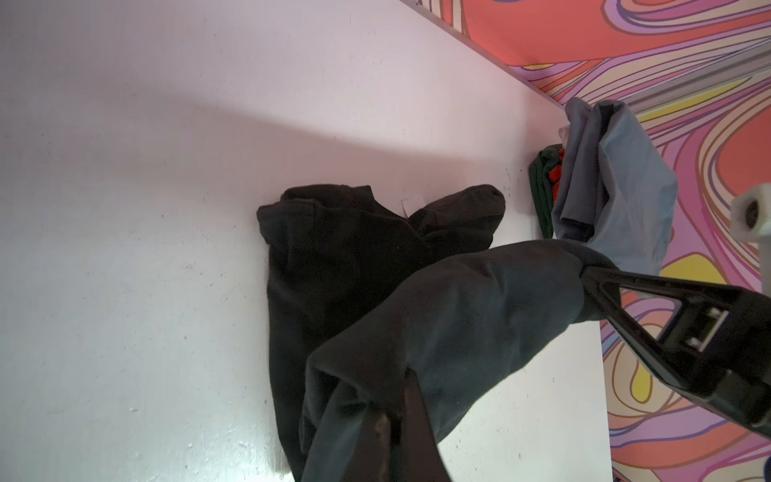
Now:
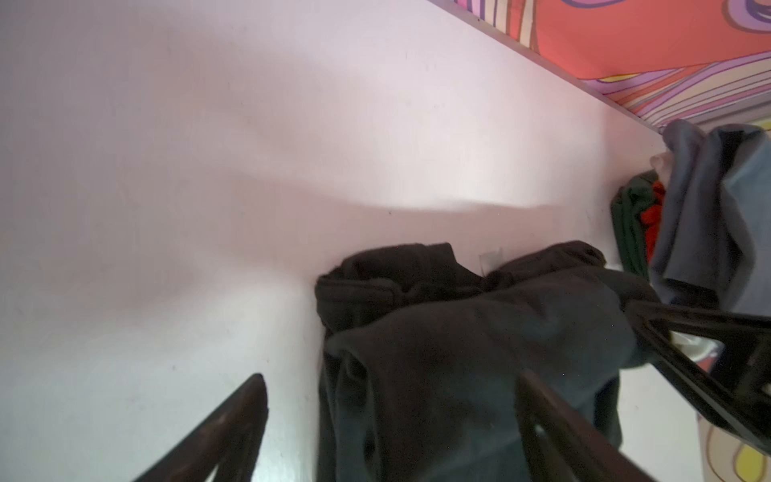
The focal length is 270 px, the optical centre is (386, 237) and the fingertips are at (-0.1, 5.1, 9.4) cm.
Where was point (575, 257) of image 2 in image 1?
[481, 198]
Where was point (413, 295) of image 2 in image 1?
[334, 210]
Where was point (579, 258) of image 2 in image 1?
[483, 198]
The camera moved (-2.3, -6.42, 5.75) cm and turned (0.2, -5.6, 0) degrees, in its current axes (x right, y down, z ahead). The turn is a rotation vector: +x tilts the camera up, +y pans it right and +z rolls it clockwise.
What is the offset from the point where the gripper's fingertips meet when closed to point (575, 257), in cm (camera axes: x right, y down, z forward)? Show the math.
Same point in image 1: (481, 198)
Lens distortion: small, but non-square pixels can throw off triangulation
Depth by eye ≈ 24.8 cm
Right of the camera = (x - centre x) * depth / focal length = (575 - 386) * 24.8 / 270 = 17.4 cm
Down from the camera = (y - centre y) * depth / focal length = (257 - 237) * 24.8 / 270 = 1.8 cm
Offset = (right, down, depth) - fingertips = (17.4, 1.8, 24.8) - (-0.1, 5.1, 9.4) = (17.5, -3.3, 15.4) cm
Between the fingers? no
